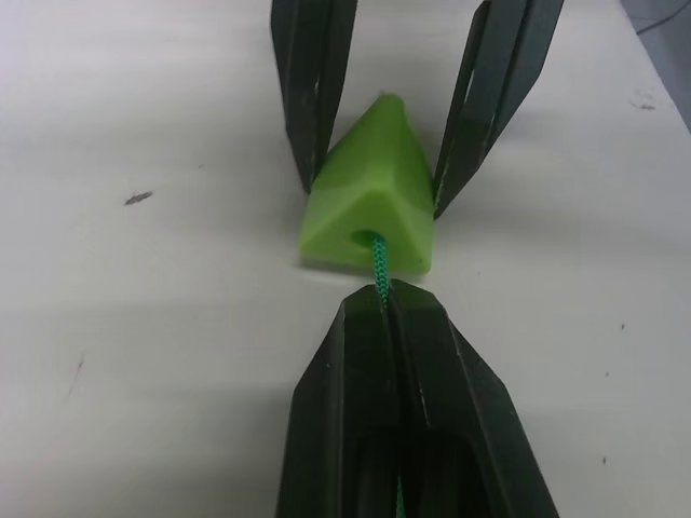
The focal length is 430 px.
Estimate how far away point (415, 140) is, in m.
0.101
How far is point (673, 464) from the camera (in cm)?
8.2
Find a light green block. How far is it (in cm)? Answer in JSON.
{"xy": [373, 186], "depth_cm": 8.1}
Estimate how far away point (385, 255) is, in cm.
9.1
